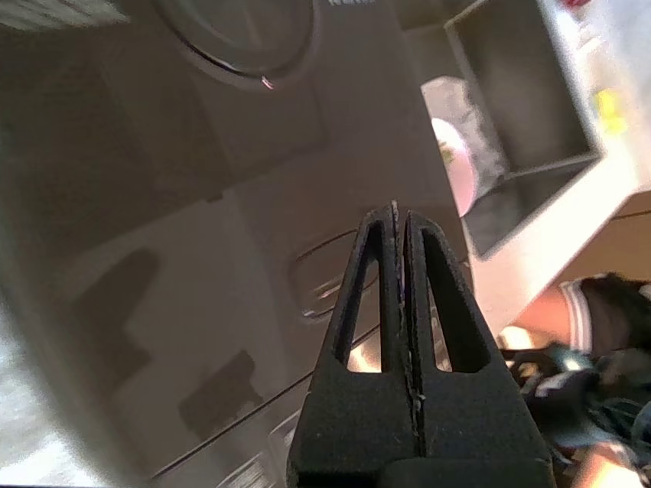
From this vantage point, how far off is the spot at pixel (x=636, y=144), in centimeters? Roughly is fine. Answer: approx. 103 cm
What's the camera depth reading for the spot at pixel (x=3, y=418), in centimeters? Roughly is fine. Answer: approx. 33 cm
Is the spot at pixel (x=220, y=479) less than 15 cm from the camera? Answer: no
